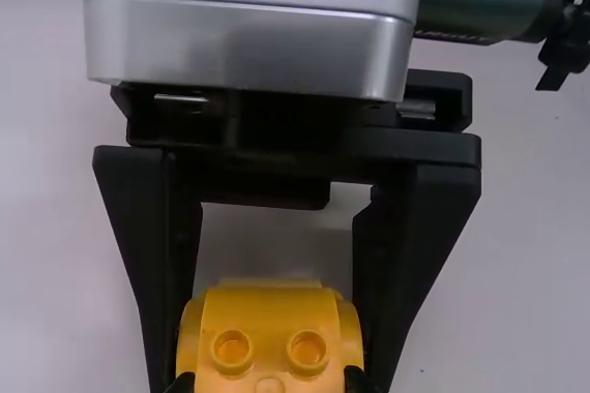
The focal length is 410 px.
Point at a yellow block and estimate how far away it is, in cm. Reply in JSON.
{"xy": [269, 346], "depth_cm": 8.8}
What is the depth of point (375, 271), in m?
0.138
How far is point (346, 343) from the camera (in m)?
0.092
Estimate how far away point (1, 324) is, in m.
0.153
